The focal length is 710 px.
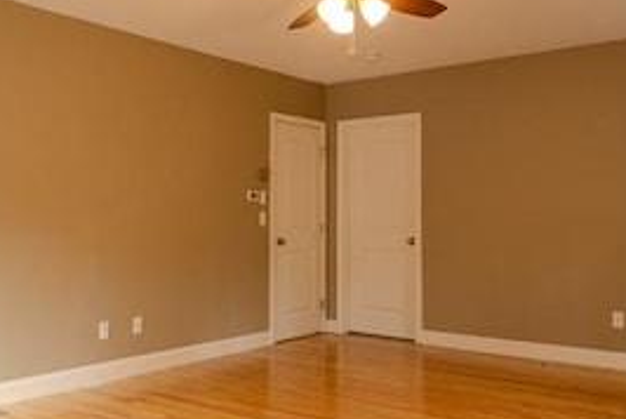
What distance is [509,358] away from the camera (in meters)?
5.90

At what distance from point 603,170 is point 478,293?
4.53 feet

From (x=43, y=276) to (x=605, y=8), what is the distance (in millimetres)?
3965

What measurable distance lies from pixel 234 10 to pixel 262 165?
1946 millimetres

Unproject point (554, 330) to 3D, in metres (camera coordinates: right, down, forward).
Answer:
(1.86, 0.95, 5.84)

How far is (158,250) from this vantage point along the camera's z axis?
5253 millimetres

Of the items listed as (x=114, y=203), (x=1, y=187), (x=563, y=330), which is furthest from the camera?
(x=563, y=330)

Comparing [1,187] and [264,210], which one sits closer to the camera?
[1,187]

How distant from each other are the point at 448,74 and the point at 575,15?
158cm

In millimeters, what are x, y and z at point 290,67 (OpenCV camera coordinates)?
(-219, -1248, 6208)

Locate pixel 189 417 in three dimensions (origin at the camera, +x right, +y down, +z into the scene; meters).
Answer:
(-0.72, 1.18, 4.00)

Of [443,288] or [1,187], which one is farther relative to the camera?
[443,288]

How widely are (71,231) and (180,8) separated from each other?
5.34ft

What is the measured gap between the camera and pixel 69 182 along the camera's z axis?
181 inches

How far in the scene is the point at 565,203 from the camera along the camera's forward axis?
582 cm

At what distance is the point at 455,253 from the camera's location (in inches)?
247

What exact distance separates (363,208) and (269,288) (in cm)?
123

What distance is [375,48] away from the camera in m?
5.59

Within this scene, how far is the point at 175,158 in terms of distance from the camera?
17.7ft

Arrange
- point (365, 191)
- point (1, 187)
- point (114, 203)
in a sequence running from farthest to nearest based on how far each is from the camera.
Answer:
1. point (365, 191)
2. point (114, 203)
3. point (1, 187)

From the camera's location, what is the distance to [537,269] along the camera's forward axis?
233 inches

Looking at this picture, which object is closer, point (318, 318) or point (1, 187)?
point (1, 187)

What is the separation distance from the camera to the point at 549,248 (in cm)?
587
